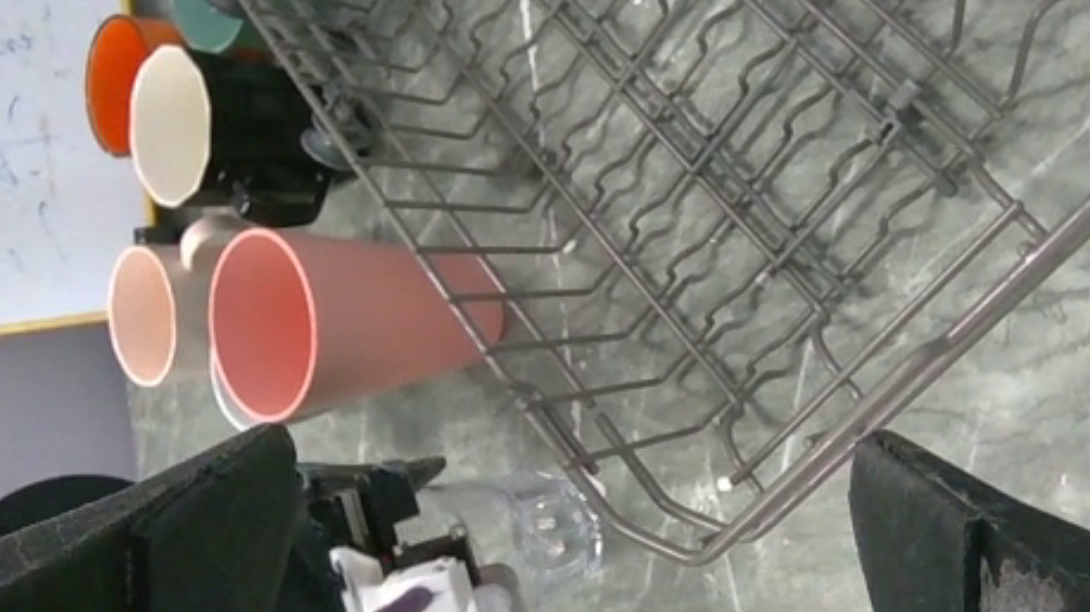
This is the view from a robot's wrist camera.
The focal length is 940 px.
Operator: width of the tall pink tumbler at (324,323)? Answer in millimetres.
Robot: 108
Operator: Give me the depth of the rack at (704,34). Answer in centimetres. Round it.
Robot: 41
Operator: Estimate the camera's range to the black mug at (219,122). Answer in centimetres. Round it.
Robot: 47
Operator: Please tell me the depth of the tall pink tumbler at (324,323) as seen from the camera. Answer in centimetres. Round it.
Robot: 40
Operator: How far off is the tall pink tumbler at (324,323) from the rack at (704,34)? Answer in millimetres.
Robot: 208
